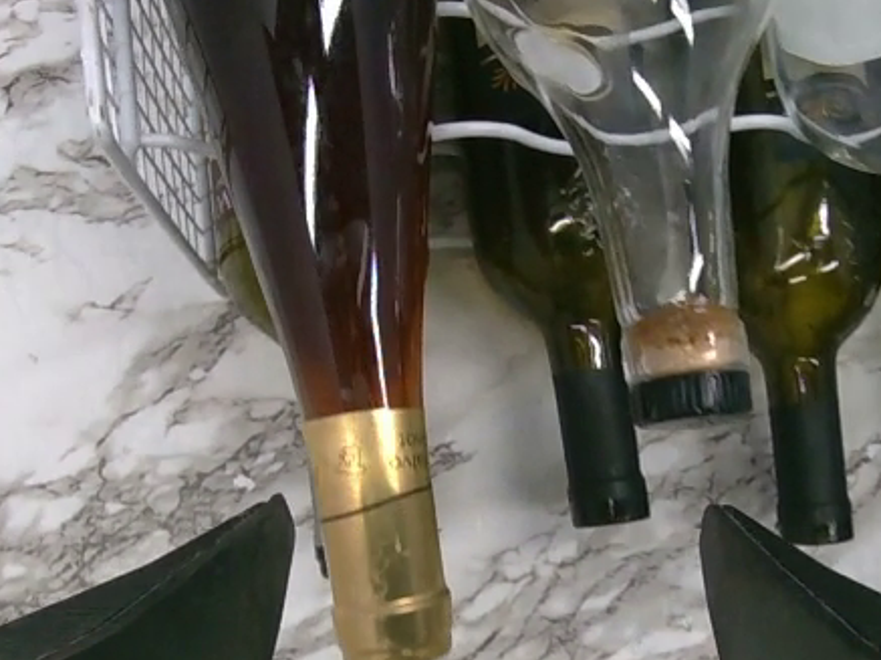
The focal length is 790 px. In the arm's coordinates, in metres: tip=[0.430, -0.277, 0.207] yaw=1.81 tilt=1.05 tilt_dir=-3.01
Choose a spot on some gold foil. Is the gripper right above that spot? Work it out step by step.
Gold foil: pixel (369, 455)
Going straight down, the gripper lands at: (428, 541)
Offset right in the picture: about -0.024 m
Offset up in the picture: about 0.017 m
Picture right, in the arm's axes = (cos(yaw), sin(yaw)) = (cos(1.81), sin(1.81)) = (-0.237, 0.972)
Picture up, in the arm's axes = (-sin(yaw), cos(yaw)) = (-0.972, -0.237)
Move = offset right * picture right + offset up * picture up = -0.024 * (-0.237, 0.972) + 0.017 * (-0.972, -0.237) = (-0.011, -0.027) m
New position = tip + move = (0.430, -0.277) + (-0.011, -0.027) = (0.419, -0.304) m
Length of the move = sqrt((-0.011)^2 + (-0.027)^2) = 0.029 m
Lined up (within 0.02 m)? 0.029 >= 0.02, so no
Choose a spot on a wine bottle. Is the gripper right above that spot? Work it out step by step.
Wine bottle: pixel (311, 21)
Going straight down, the gripper lands at: (428, 541)
Offset right in the picture: about -0.039 m
Offset up in the picture: about 0.109 m
Picture right, in the arm's axes = (cos(yaw), sin(yaw)) = (cos(1.81), sin(1.81)) = (-0.237, 0.972)
Picture up, in the arm's axes = (-sin(yaw), cos(yaw)) = (-0.972, -0.237)
Move = offset right * picture right + offset up * picture up = -0.039 * (-0.237, 0.972) + 0.109 * (-0.972, -0.237) = (-0.097, -0.064) m
New position = tip + move = (0.430, -0.277) + (-0.097, -0.064) = (0.333, -0.341) m
Length of the move = sqrt((-0.097)^2 + (-0.064)^2) = 0.116 m
Lined up (within 0.02 m)? 0.116 >= 0.02, so no
